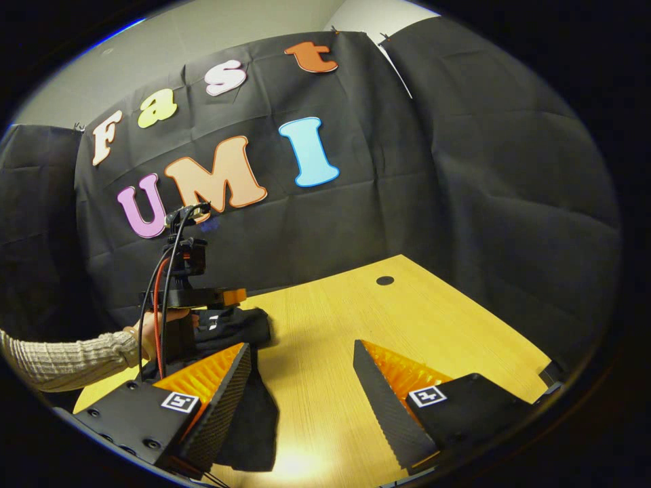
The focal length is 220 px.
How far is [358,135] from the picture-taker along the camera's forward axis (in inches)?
28.57

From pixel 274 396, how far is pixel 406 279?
0.49m

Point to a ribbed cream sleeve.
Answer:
(61, 362)

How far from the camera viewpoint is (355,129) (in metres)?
0.72

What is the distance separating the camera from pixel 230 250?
787mm

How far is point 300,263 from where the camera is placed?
81.3 centimetres

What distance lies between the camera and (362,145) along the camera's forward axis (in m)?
0.74

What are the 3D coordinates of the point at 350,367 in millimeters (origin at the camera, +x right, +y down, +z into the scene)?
(53, 242, 338)

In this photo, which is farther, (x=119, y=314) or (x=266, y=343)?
(x=119, y=314)

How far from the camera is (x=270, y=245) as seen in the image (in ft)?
2.60

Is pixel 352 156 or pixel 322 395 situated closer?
pixel 322 395

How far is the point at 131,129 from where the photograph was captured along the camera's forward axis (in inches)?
24.21

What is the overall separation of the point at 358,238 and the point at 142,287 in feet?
3.33

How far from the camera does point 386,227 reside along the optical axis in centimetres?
80.6

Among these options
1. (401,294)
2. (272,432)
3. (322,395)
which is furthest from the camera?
(401,294)

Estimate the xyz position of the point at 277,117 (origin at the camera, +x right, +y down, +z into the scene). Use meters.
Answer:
(-0.155, -0.536, 0.691)

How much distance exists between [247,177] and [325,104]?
437 millimetres

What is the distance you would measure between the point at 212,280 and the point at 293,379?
0.64m
